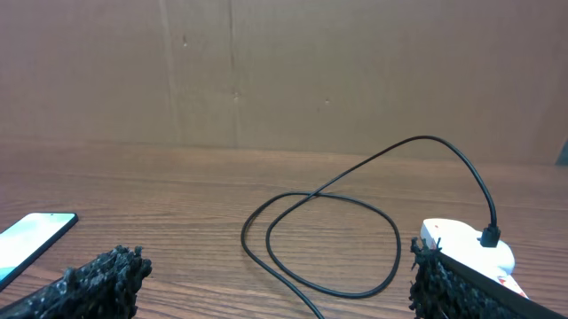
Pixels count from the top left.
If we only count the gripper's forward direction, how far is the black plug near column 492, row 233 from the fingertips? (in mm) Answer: 150 mm
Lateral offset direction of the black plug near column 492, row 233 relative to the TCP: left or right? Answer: right
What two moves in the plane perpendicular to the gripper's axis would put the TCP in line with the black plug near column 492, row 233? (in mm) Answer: right by 202 mm; down by 109 mm
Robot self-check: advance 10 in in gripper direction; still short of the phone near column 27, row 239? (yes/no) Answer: no
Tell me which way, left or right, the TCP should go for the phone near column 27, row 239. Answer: left
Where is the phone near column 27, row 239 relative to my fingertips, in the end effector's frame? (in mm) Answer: left by 328 mm; down by 177 mm; forward by 217 mm
